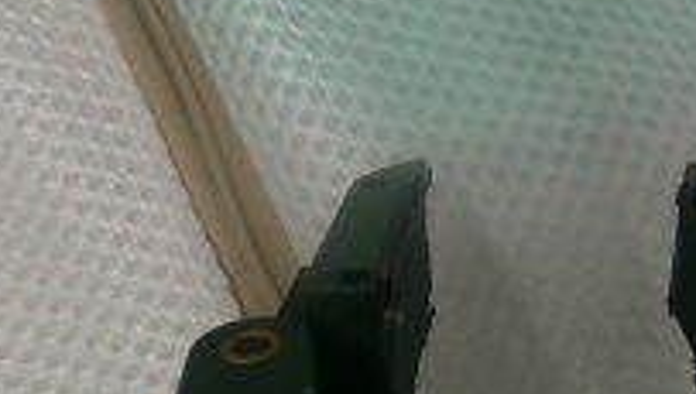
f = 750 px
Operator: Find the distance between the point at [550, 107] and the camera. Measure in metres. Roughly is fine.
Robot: The depth is 0.14 metres.
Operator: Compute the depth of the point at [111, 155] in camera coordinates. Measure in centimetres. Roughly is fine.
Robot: Roughly 15 centimetres.
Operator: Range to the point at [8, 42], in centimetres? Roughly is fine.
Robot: Depth: 16 centimetres.
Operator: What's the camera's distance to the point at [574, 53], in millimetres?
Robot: Roughly 142 millimetres.
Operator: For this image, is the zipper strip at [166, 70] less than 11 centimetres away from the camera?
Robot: nope
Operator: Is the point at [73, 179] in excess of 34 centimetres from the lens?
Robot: nope
